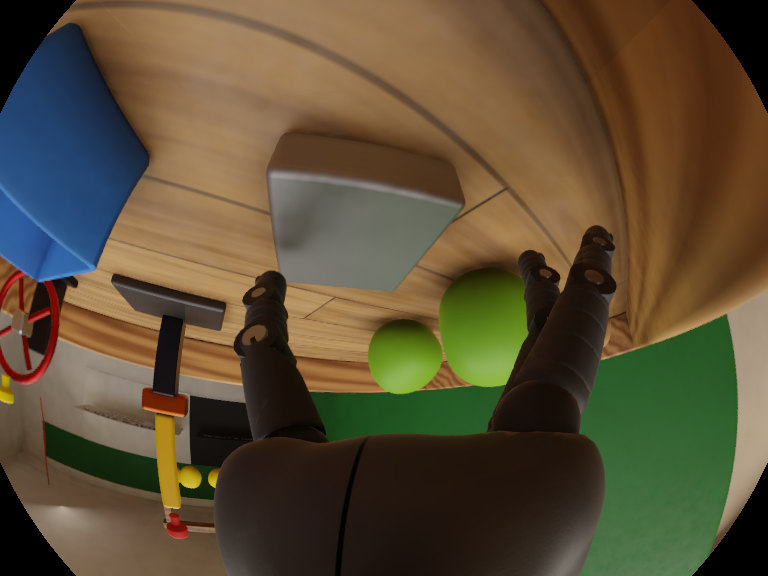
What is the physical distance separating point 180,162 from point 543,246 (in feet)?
1.009

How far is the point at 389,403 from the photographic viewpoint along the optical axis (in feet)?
5.707

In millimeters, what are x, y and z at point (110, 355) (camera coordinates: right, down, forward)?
(-788, 194, 404)

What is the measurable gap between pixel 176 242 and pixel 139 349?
62.8cm

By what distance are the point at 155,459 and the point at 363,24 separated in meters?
4.624

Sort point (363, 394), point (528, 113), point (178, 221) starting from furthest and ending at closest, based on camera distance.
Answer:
point (363, 394)
point (178, 221)
point (528, 113)

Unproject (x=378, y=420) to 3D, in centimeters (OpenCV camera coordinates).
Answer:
(-4.3, 102.7, 178.7)

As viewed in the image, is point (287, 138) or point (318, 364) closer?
point (287, 138)

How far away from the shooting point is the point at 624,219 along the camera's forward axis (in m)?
0.162

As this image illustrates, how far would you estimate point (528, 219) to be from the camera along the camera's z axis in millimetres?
179

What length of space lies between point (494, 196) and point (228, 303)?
1.220ft

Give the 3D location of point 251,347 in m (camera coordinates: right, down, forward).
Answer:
(-0.050, 0.022, 0.085)

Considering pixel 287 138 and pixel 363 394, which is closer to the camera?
pixel 287 138

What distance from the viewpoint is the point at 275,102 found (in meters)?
0.091

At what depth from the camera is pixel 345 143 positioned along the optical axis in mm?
112

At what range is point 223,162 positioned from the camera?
11.8cm

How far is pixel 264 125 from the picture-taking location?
0.102m

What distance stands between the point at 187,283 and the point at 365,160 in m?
0.302

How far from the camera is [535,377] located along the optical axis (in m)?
0.043

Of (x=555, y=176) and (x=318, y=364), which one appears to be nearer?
(x=555, y=176)

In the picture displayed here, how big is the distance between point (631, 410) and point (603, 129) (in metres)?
1.132

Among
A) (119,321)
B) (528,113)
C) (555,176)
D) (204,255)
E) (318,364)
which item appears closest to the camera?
(528,113)

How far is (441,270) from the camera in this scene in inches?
10.30
